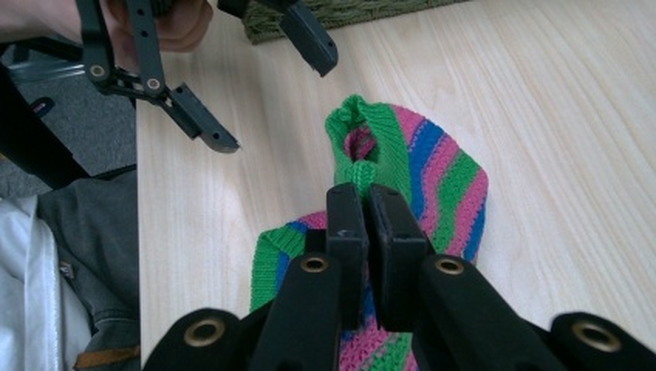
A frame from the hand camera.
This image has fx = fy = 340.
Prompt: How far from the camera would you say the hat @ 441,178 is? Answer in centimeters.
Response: roughly 19.6 cm

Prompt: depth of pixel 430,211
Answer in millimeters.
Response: roughly 184 mm

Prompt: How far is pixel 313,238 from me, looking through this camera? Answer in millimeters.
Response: roughly 89 mm

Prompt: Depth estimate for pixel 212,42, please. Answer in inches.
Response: roughly 12.1 in

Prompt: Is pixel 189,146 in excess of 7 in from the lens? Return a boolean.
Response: true

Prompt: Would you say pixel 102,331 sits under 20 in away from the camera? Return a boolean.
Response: true

